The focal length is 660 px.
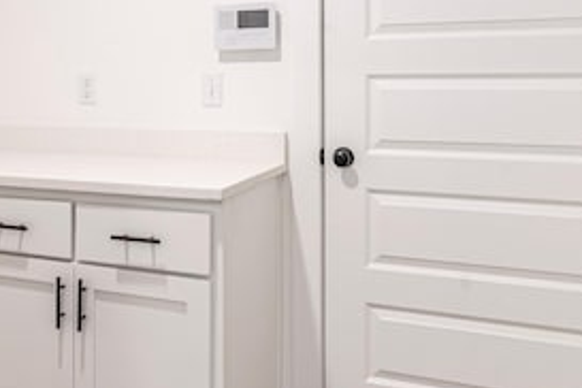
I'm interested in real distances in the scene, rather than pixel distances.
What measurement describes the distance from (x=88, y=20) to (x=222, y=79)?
0.60m

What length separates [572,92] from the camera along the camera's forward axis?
1.95 m

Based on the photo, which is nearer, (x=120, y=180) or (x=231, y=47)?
(x=120, y=180)

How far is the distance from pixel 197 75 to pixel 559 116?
1117 mm

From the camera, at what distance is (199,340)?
5.69 feet

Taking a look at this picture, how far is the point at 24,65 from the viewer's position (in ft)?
8.01

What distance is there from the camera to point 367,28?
2.07 meters

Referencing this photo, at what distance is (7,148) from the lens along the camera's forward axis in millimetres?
2489

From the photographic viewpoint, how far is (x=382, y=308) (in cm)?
220

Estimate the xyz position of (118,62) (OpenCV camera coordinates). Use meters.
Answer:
(-0.64, -0.48, 2.33)

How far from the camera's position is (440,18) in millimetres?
2003

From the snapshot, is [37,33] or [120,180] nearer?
[120,180]

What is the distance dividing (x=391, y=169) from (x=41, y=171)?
107 cm

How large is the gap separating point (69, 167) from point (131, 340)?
575mm

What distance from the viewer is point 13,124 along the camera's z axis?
97.9 inches

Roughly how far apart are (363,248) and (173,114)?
780 millimetres

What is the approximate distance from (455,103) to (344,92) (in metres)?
0.33

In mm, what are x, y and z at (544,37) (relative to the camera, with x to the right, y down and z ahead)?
(703, -451, 1943)

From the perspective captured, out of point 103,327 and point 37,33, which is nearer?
point 103,327

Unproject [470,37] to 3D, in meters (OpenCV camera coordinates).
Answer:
(0.52, -0.47, 1.99)

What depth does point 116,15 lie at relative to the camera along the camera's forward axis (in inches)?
90.9
